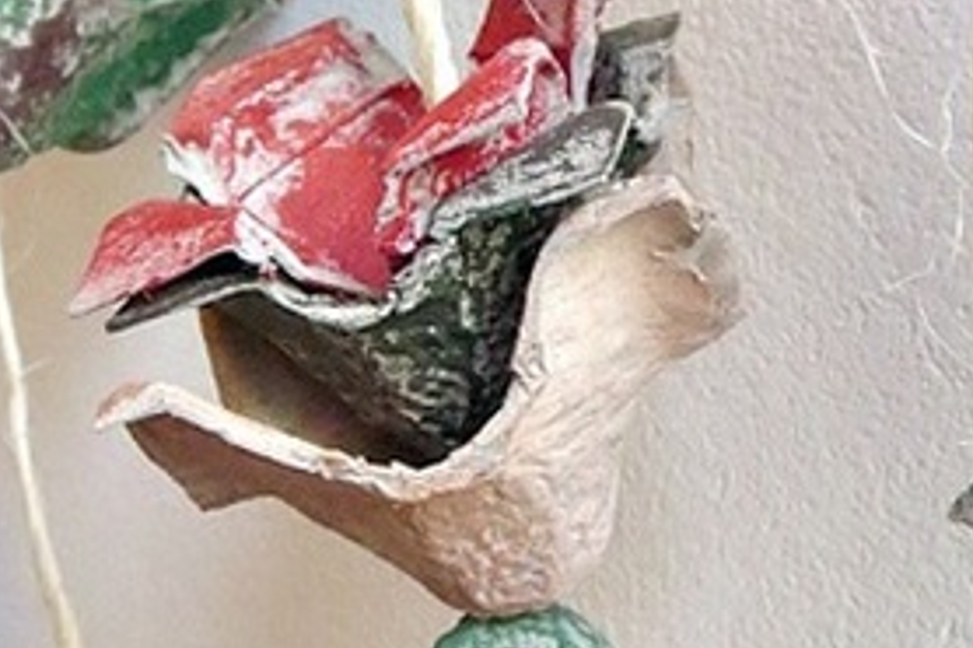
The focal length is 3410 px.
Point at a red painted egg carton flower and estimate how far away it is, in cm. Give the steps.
Pixel: (425, 288)
Edge pixels: (208, 506), (670, 43)
Size in pixels = sqrt((670 - 208)^2 + (506 - 43)^2) = 654 px
Real size: about 6.0 cm
Depth = focal length * real size / size in pixels = 3410 * 6.0 / 654 = 31.3 cm
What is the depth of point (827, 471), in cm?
37.5
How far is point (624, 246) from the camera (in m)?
0.31
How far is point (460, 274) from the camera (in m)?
0.31
